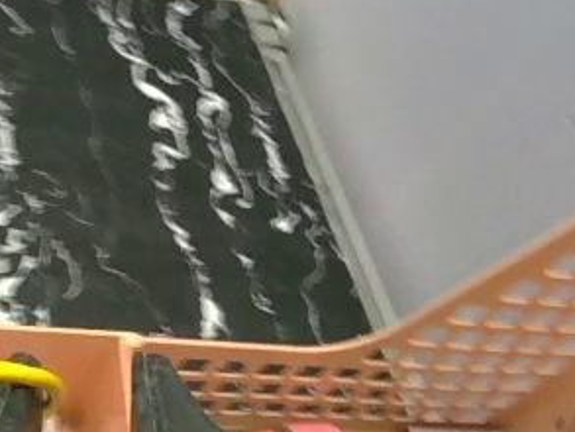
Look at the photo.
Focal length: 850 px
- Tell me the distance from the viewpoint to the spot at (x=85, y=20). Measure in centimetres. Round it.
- 62 centimetres or so.
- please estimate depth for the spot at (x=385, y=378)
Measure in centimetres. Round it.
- 44 centimetres, roughly.
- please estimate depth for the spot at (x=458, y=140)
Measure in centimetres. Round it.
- The camera is 57 centimetres from the spot at (x=458, y=140).
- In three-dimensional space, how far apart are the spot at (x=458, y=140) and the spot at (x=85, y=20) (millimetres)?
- It's about 274 millimetres.
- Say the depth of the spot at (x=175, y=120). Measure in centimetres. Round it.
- Somewhere near 59 centimetres.
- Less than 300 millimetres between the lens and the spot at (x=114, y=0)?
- no
